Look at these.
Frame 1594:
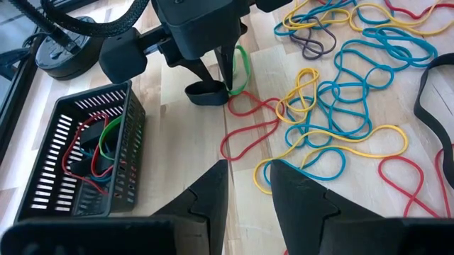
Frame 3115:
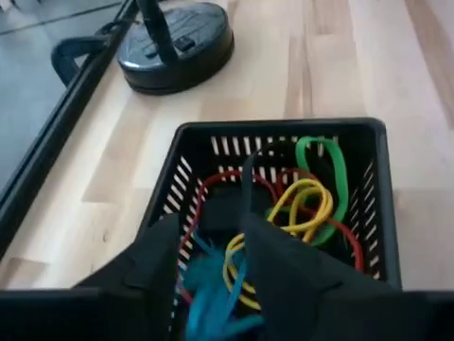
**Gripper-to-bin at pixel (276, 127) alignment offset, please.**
Right 4.1 cm, up 2.1 cm.

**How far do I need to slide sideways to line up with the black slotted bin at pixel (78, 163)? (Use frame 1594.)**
Left 18.8 cm.

